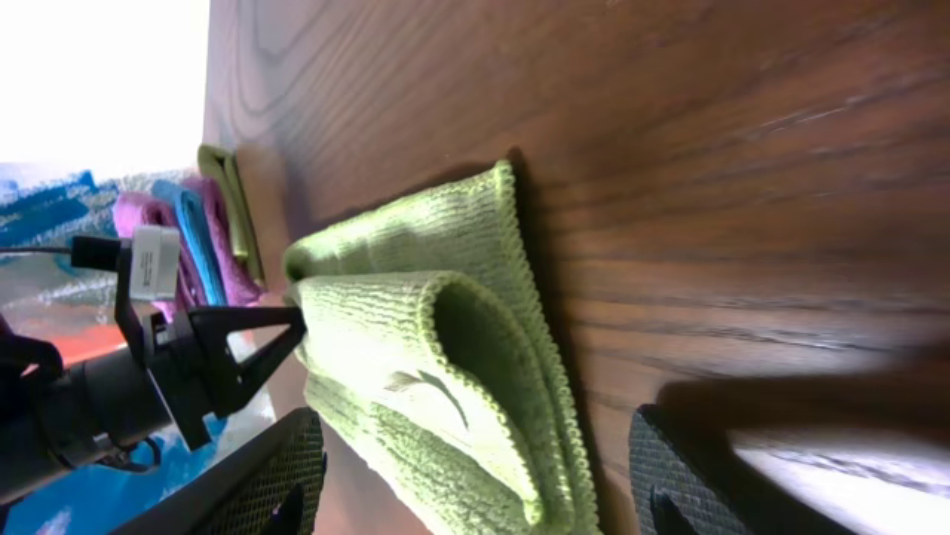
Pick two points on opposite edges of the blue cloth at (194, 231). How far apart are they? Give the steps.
True size: about 13.3 cm
Edges: (169, 182), (224, 289)
Size in the image = sqrt((224 - 169)^2 + (289 - 182)^2) = 120 px
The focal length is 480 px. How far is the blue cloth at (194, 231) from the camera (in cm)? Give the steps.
Distance = focal length * true size / size in the image = 480 * 13.3 / 120 = 53.2 cm
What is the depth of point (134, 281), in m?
0.272
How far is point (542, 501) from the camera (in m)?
0.118
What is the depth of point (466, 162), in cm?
12.2
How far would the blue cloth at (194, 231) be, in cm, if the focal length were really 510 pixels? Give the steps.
Distance = focal length * true size / size in the image = 510 * 13.3 / 120 = 56.5 cm
